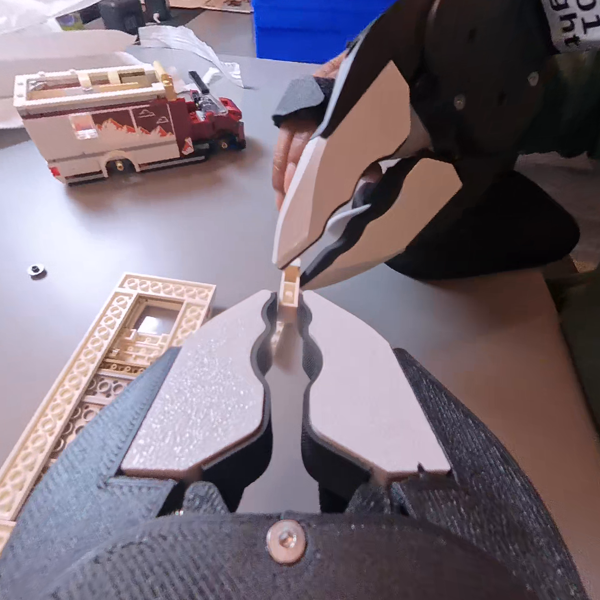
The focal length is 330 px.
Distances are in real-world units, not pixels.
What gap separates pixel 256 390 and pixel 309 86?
14.4 cm

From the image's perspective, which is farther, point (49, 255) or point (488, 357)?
point (49, 255)

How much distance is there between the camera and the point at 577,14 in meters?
0.134

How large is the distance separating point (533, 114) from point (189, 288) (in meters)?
0.208

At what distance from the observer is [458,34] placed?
139 millimetres

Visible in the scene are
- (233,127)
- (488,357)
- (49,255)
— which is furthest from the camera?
(233,127)

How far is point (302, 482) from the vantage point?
6.32 inches

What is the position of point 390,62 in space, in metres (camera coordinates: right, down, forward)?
(0.035, -0.093, 0.136)

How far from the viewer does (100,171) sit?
12.05 inches

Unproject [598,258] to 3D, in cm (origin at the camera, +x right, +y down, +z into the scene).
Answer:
(120.1, -16.0, 138.3)

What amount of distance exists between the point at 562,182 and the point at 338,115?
214.7 cm

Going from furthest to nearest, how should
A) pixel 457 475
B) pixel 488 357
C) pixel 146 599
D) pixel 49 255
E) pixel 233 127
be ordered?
pixel 233 127, pixel 49 255, pixel 488 357, pixel 457 475, pixel 146 599

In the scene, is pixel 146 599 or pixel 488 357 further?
pixel 488 357

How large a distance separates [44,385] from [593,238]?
1.928 m

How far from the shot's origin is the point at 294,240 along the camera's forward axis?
0.145 m

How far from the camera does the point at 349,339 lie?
0.099 metres

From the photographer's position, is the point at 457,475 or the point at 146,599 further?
the point at 457,475

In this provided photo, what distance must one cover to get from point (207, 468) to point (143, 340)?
0.533 feet

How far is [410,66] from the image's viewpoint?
0.140 meters

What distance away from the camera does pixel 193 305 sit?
21.1cm

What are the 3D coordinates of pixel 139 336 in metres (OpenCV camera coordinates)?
(-0.102, 0.024, 0.203)

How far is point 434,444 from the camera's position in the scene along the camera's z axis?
6.8 centimetres

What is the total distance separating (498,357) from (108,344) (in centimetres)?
24.4
